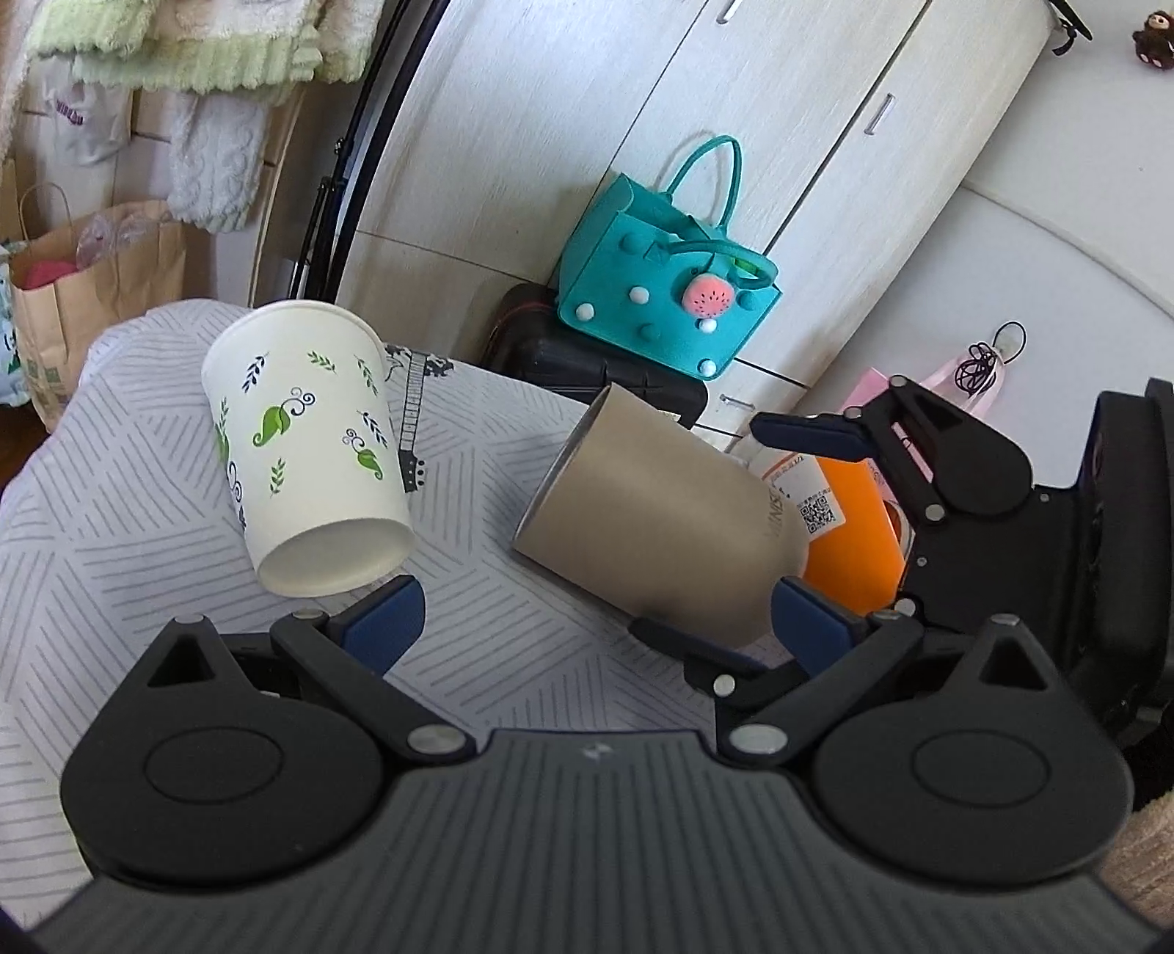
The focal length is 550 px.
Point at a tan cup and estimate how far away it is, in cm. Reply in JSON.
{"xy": [653, 514], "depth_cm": 18.1}
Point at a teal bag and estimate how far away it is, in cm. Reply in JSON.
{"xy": [660, 308], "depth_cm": 74.2}
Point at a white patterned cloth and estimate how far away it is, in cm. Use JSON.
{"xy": [132, 470], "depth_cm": 14.2}
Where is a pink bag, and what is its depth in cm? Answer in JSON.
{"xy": [961, 374], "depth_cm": 81.5}
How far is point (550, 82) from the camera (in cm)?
64.9
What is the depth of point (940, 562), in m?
0.150
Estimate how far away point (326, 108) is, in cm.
75.5
